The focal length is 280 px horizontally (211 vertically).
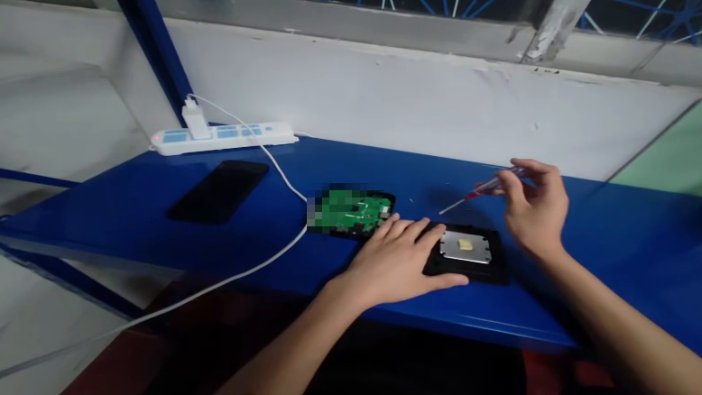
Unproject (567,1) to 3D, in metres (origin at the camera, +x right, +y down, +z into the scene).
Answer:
(0.325, -0.388, 0.353)

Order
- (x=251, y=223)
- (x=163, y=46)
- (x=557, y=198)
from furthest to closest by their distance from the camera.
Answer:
1. (x=163, y=46)
2. (x=251, y=223)
3. (x=557, y=198)

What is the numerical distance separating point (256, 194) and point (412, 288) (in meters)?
0.28

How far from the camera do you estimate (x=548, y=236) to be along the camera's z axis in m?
0.28

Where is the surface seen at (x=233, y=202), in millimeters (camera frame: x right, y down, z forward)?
(-164, 8, 431)

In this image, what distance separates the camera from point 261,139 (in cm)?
56.2

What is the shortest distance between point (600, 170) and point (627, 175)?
0.178 ft

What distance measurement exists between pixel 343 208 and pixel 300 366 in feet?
0.76

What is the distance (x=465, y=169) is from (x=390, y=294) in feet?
1.20

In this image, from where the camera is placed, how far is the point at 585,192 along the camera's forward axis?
0.55m

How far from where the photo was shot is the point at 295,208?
0.43 m

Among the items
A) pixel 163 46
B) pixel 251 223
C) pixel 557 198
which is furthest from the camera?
pixel 163 46

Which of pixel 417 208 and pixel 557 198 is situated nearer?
pixel 557 198

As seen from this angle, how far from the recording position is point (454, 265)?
34.4 cm

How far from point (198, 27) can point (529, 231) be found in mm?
725

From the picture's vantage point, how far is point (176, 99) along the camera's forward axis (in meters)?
0.58

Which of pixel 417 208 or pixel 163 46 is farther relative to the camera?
pixel 163 46

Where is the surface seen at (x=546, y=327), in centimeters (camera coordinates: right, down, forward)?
(20.9, 18.3, 29.6)

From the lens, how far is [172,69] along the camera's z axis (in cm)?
54.2

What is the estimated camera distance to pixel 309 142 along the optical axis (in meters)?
0.64

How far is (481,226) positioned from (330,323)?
251 millimetres

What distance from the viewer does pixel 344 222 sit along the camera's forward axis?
0.40m
